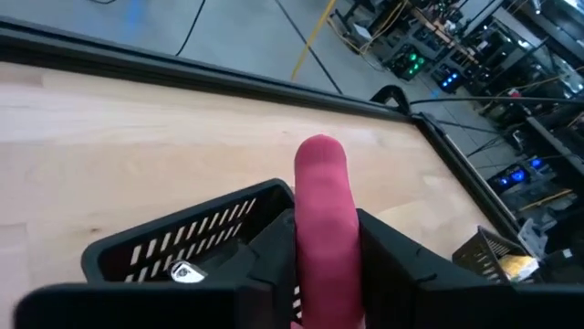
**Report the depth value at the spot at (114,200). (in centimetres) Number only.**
18.8

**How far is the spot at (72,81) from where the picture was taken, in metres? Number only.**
0.223

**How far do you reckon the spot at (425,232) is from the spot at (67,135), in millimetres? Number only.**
423

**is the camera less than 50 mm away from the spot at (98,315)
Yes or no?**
yes

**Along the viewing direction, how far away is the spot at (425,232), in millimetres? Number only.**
421

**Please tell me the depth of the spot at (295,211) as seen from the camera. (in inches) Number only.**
3.8

